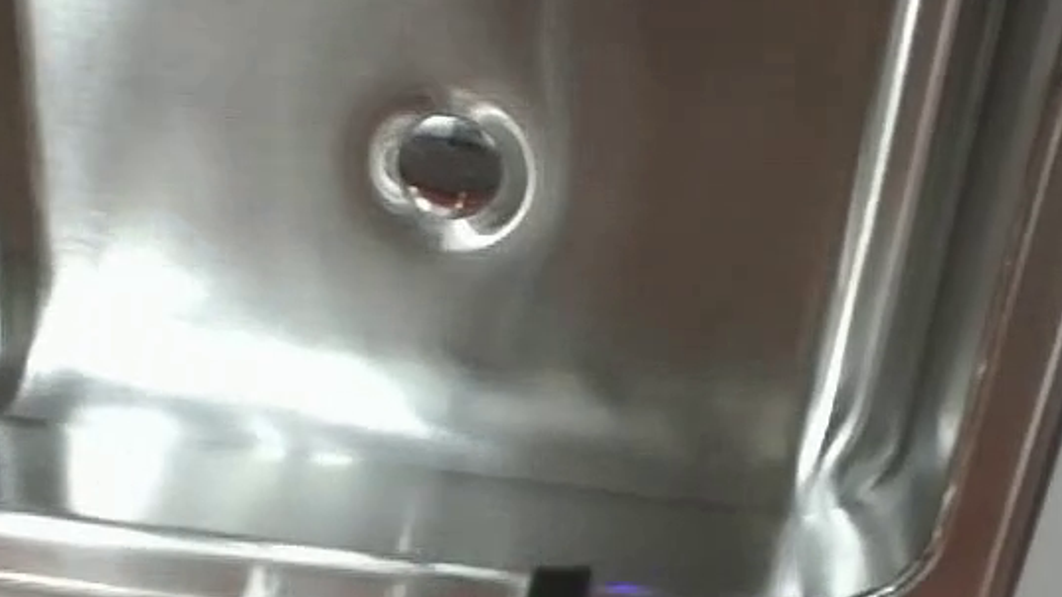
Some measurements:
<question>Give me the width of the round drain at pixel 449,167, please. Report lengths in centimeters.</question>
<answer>About 6 centimetres.</answer>
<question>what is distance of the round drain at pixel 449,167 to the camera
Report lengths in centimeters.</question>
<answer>About 58 centimetres.</answer>
